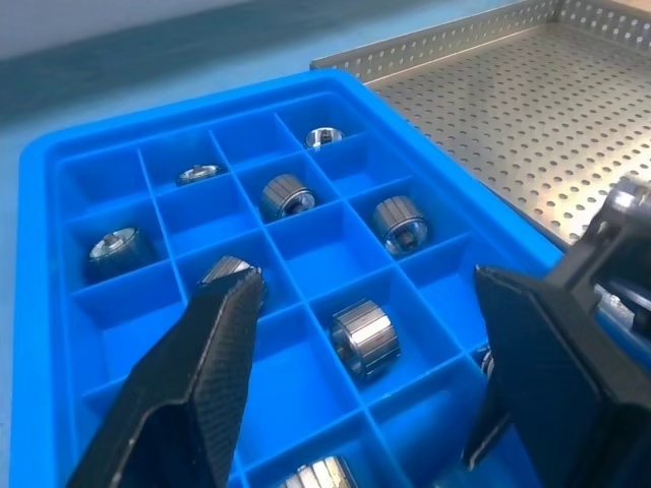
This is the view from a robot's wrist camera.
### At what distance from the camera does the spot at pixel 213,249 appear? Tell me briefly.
222 millimeters.

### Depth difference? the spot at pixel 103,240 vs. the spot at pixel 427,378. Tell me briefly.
Something like 55 millimeters.

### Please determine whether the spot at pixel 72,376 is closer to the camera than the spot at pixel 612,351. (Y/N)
N

